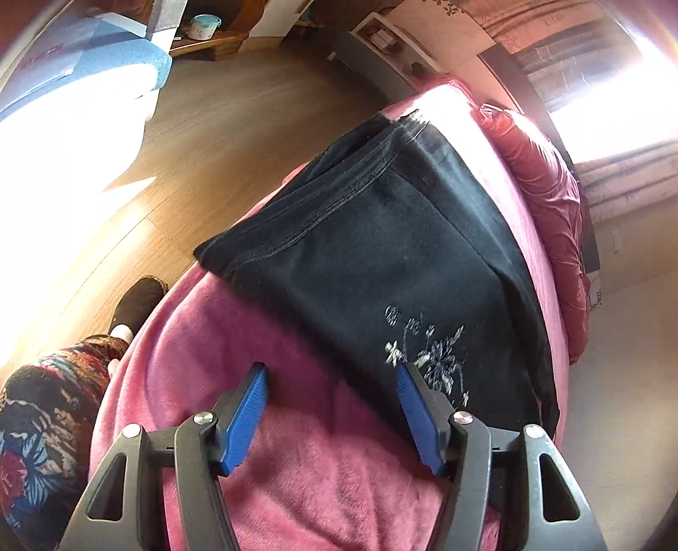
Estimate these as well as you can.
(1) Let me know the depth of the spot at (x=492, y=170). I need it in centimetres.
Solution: 50.5 cm
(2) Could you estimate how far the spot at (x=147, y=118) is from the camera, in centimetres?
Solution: 37.6 cm
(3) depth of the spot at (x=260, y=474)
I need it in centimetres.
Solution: 10.6 cm
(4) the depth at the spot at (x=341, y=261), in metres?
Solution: 0.153 m
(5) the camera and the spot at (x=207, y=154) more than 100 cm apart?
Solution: nope
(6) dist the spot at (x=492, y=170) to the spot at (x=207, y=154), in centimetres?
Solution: 73.9 cm
